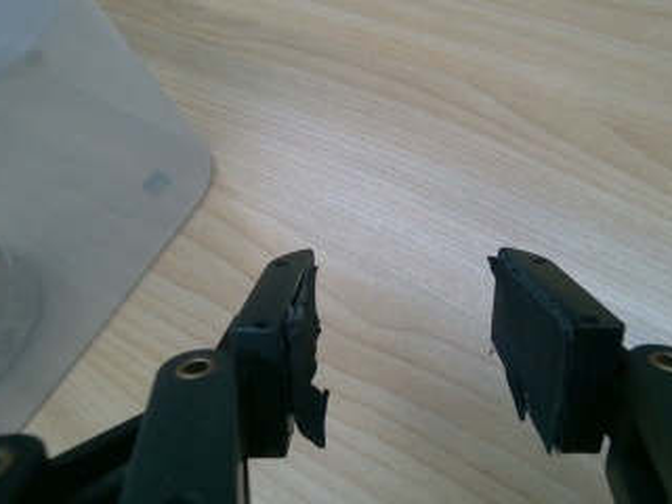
closer to viewer the spot at pixel (5, 143) vs the spot at pixel (649, 400) = spot at pixel (649, 400)
direct distance the spot at pixel (385, 93)–the spot at pixel (511, 326) (meters) = 0.148
camera depth of the spot at pixel (511, 326) (meters) = 0.087
estimated depth of the spot at pixel (402, 389) (meters) = 0.148
the spot at pixel (385, 93)/the spot at pixel (3, 318) closer to camera = spot at pixel (3, 318)
sensor-to-spot at pixel (521, 24) distance (meters) = 0.205
